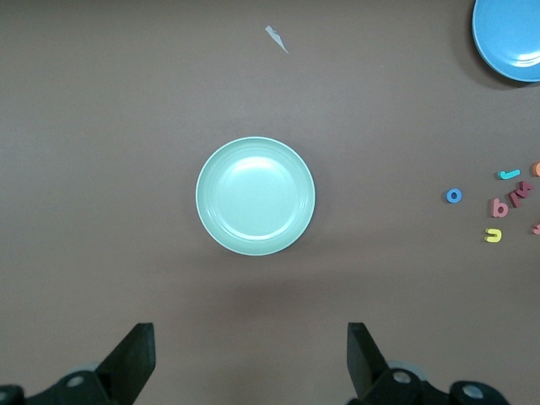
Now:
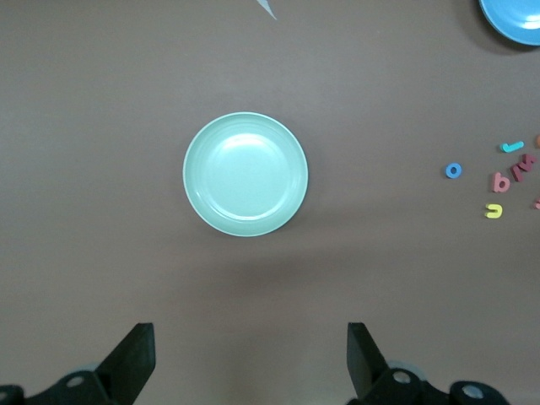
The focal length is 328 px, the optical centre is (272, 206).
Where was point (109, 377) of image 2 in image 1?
on the gripper
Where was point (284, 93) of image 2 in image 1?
[294, 119]
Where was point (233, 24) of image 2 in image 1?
[247, 56]
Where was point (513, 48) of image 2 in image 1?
[507, 84]
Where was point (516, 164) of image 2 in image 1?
[514, 191]
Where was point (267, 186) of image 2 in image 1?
[276, 207]
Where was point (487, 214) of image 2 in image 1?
[487, 238]
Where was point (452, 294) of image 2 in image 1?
[455, 317]
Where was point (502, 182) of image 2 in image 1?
[500, 208]
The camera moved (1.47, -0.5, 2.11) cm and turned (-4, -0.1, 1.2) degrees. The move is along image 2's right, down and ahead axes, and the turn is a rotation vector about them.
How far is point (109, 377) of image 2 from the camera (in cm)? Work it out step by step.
Same point in image 1: it moves with the camera, so can't triangulate
Depth ≈ 11.2 cm
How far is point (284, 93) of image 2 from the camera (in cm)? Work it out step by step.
Same point in image 1: (294, 119)
Lens distortion: small
With the camera's turn undone = (294, 119) rotated by (4, 0.1, -1.2) degrees = (293, 94)
Disparity in x = 293 - 284 = 9 px, too small to triangulate
Depth ≈ 52.0 cm
